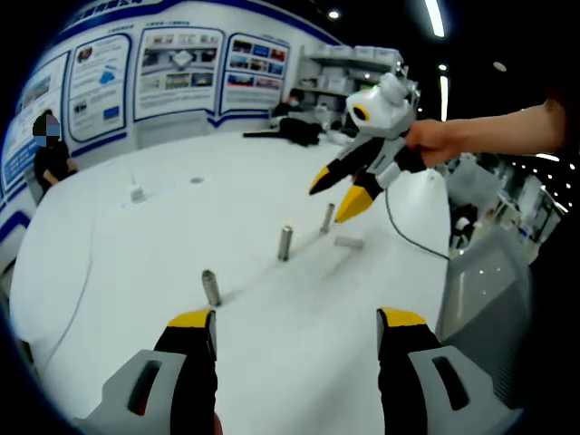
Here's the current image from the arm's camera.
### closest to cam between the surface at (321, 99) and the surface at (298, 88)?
the surface at (298, 88)

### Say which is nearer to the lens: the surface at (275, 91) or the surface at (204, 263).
the surface at (204, 263)

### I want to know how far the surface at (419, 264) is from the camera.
1.0ft

